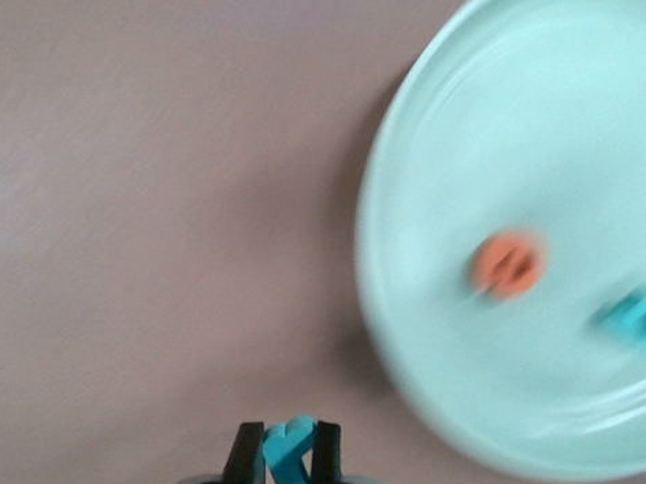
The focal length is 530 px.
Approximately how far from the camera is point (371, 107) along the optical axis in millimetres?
202

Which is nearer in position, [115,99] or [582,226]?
[115,99]

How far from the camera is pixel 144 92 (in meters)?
0.192

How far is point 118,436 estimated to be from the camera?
0.675 ft

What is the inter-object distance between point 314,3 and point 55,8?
3.54 inches

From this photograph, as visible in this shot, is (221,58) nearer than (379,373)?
Yes

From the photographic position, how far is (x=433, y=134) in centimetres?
19.8

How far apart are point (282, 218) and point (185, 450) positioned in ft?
0.333

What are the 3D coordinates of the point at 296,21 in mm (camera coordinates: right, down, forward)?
(-10, -80, 195)

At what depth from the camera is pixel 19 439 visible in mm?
201

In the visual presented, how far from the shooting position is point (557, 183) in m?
0.209

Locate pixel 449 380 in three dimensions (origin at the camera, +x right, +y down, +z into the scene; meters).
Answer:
(0.050, 0.054, 0.205)

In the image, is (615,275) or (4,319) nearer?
(4,319)

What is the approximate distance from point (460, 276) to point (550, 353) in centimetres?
5.3

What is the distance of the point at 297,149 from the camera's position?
7.89 inches

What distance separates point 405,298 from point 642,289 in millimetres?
104

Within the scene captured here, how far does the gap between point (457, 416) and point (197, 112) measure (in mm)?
150

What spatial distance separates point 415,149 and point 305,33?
0.191 feet

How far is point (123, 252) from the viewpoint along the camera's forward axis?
0.649 ft

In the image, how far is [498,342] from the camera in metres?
0.213

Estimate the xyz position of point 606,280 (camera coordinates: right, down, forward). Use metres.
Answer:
(0.118, 0.016, 0.217)
